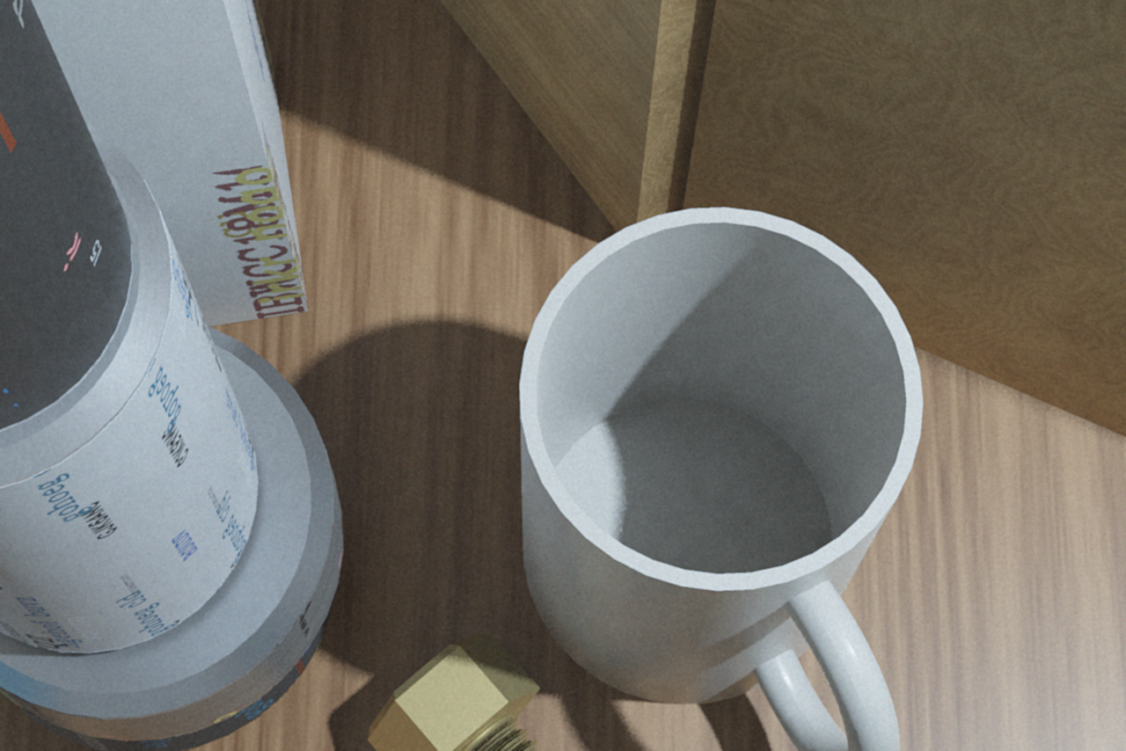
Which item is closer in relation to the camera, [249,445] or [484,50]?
[249,445]

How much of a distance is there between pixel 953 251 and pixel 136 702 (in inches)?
7.69

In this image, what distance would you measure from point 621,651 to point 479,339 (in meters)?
0.099

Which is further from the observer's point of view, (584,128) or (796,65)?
(584,128)

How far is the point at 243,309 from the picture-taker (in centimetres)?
53.2

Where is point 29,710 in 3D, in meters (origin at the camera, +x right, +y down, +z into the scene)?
(-0.110, 0.069, 0.465)

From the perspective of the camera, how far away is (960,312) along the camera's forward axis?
511 mm

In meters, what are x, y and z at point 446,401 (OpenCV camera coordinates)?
(-0.028, 0.006, 0.534)

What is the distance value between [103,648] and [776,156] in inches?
6.82

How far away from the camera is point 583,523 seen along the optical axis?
409mm

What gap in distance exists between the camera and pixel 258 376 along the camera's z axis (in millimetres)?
462

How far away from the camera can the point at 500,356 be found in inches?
21.18

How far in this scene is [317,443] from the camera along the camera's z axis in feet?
1.510

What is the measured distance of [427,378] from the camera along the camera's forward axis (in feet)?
1.758

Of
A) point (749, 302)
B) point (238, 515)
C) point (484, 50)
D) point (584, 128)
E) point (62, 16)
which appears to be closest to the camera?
point (62, 16)

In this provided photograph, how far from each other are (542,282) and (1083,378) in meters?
0.130

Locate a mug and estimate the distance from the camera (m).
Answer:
(717, 463), 0.526 m

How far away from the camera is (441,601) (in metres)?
0.519
